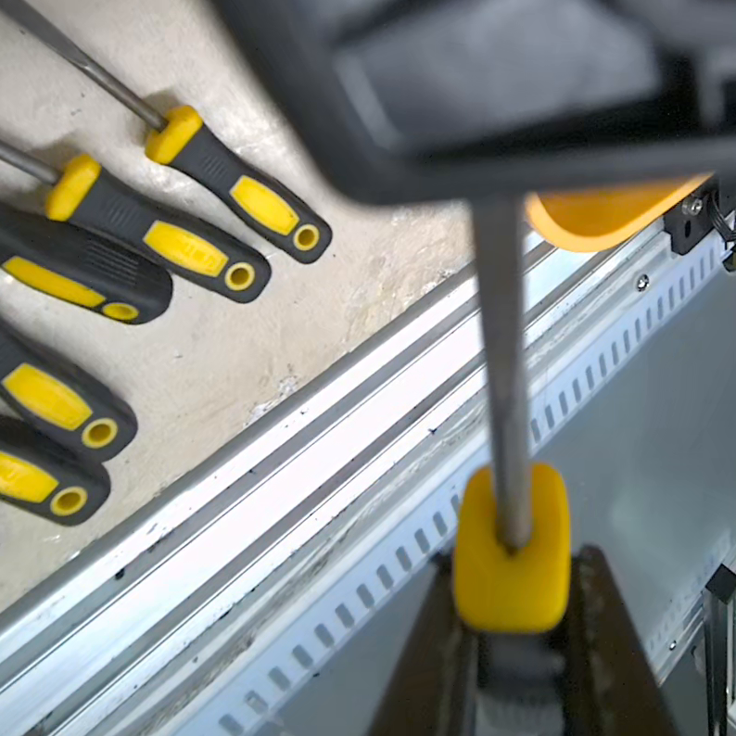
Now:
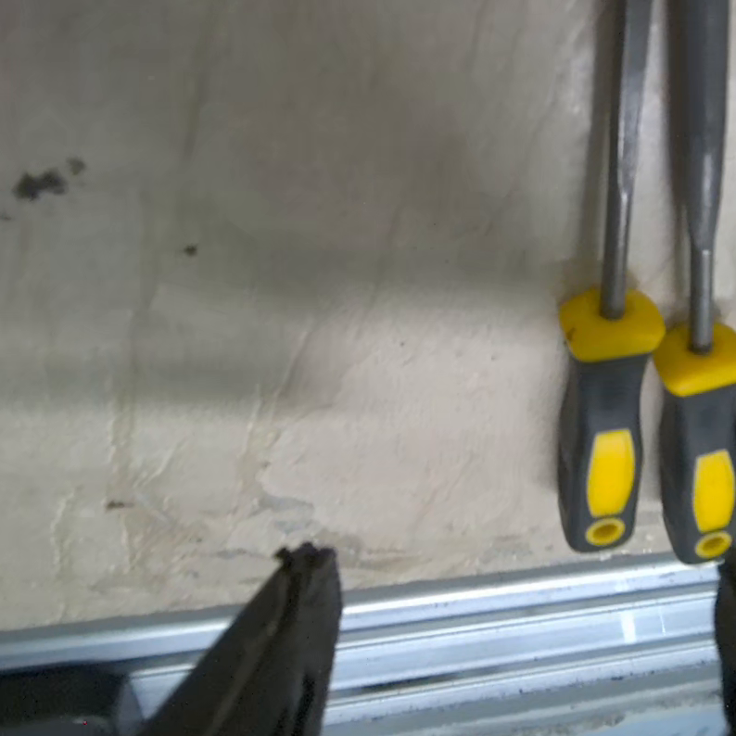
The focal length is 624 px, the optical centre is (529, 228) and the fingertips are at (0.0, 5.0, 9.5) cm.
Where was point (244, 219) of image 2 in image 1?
out of view
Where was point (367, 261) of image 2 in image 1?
out of view
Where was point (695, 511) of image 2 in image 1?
[10, 495]
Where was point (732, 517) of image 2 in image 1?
[64, 476]
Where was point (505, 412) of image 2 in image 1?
out of view
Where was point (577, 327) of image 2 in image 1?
out of view
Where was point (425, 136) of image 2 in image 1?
out of view
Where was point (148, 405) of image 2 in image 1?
out of view
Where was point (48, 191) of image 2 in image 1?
out of view
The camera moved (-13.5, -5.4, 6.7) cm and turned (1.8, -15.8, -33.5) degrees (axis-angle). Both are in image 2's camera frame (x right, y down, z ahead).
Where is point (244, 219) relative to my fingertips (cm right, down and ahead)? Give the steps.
In image 1: out of view, so can't triangulate
Estimated depth ≈ 8.7 cm
Right of the camera = (x − centre x) × depth ÷ focal length = (244 − 529) × 8.7 ÷ 624 = -4.0 cm
Down from the camera = (y − centre y) × depth ÷ focal length = (219 − 228) × 8.7 ÷ 624 = -0.1 cm
From the fingertips = (right, down, depth) − fingertips = (-4.0, -0.1, 8.7) − (0.0, 5.0, 9.5) = (-4.0, -5.1, -0.8) cm
Is that point where the fingertips would close? no
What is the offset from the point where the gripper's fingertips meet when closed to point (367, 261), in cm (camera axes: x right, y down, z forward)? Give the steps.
In image 1: out of view, so can't triangulate
Estimated depth ≈ 9.5 cm
Right of the camera = (x − centre x) × depth ÷ focal length = (367 − 529) × 9.5 ÷ 624 = -2.5 cm
Down from the camera = (y − centre y) × depth ÷ focal length = (261 − 228) × 9.5 ÷ 624 = 0.5 cm
From the fingertips = (right, down, depth) − fingertips = (-2.5, 0.5, 9.5) − (0.0, 5.0, 9.5) = (-2.5, -4.5, 0.0) cm
Is that point where the fingertips would close? no
